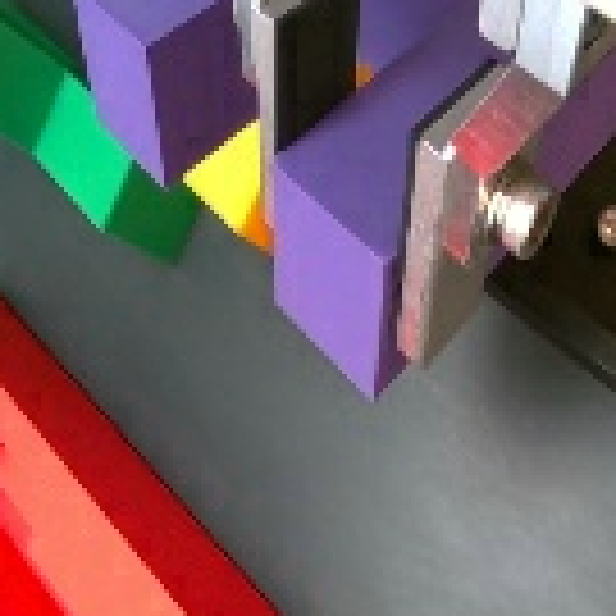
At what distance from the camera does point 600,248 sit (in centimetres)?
23.2

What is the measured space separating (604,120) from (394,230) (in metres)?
0.078

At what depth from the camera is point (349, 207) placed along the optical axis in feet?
0.470

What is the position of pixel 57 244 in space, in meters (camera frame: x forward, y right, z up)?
(0.356, -0.123, 0.023)

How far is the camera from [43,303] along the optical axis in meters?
0.355

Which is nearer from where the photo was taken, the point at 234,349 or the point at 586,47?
the point at 586,47

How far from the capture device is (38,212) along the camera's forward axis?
14.41 inches

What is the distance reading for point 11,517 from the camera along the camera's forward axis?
33.7 cm

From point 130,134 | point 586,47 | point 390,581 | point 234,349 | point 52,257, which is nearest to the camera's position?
point 586,47

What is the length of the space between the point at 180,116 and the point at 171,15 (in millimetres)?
19

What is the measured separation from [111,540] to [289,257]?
0.131 m

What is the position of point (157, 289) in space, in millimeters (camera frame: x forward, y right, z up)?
(323, -67, 6)

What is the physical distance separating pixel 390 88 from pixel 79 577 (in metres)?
0.172

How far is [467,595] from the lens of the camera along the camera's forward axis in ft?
0.789

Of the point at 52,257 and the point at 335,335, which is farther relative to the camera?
the point at 52,257

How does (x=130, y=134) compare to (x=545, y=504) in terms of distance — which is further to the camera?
(x=545, y=504)

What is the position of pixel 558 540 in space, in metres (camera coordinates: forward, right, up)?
(0.230, 0.083, -0.058)

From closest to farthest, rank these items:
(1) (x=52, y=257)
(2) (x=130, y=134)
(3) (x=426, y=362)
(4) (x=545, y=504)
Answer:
1. (3) (x=426, y=362)
2. (2) (x=130, y=134)
3. (4) (x=545, y=504)
4. (1) (x=52, y=257)

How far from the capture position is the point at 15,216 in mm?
373

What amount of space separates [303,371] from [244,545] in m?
0.058

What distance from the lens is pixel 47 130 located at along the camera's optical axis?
0.304 metres

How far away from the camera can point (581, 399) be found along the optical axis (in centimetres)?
23.4

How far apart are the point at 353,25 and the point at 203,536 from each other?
178 millimetres
